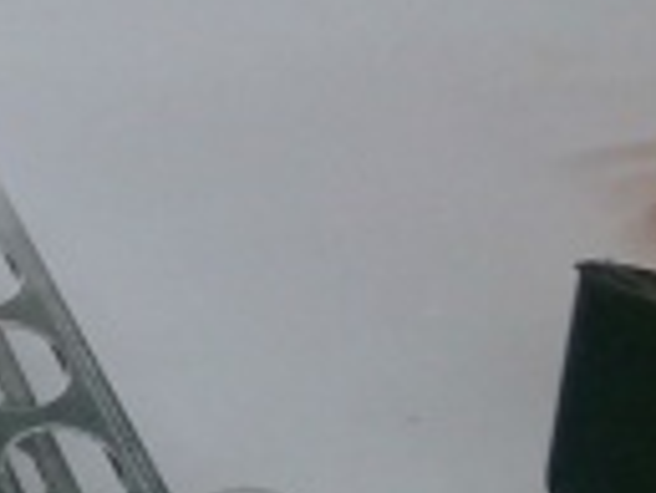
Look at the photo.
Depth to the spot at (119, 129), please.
Roughly 0.366 meters

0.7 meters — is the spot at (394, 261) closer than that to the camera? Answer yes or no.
Yes

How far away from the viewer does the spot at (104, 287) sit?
Roughly 0.303 meters

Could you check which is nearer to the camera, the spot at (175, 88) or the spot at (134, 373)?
The spot at (134, 373)

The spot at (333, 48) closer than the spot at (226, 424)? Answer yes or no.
No

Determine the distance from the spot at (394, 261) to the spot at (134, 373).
Roughly 0.100 meters

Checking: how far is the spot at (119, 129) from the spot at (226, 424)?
Roughly 0.129 meters

